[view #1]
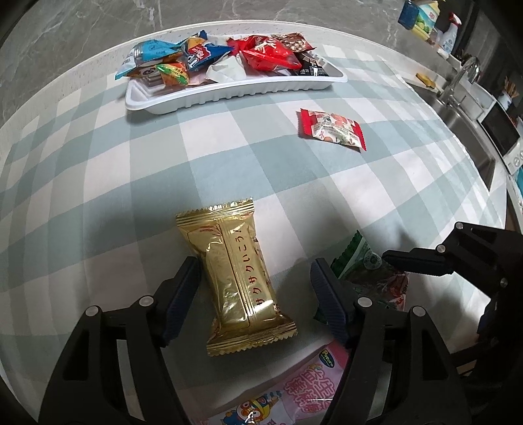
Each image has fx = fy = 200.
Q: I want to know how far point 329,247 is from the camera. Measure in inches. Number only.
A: 5
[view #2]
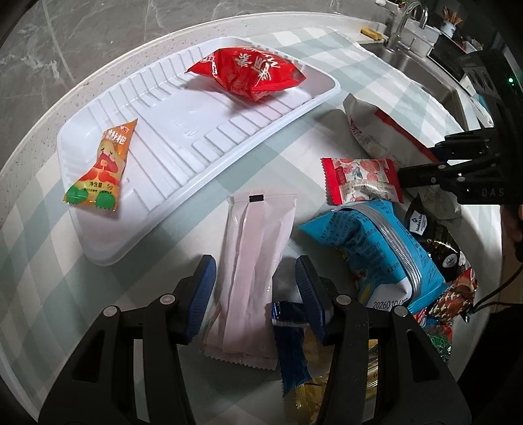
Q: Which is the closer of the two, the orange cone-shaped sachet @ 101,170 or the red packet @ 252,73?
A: orange cone-shaped sachet
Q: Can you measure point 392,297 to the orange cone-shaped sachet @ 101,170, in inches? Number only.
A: 7
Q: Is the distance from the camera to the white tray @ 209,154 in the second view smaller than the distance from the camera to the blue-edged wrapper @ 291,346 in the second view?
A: No
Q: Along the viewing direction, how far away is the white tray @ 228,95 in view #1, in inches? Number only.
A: 8
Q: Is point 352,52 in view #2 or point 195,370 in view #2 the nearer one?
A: point 195,370 in view #2
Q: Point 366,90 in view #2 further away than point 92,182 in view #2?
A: Yes
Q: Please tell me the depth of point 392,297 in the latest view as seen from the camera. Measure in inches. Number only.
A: 3
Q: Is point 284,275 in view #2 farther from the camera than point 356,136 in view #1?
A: No
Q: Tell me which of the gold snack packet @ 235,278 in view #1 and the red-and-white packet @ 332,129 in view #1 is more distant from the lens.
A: red-and-white packet
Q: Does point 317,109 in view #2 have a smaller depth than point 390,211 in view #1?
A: No
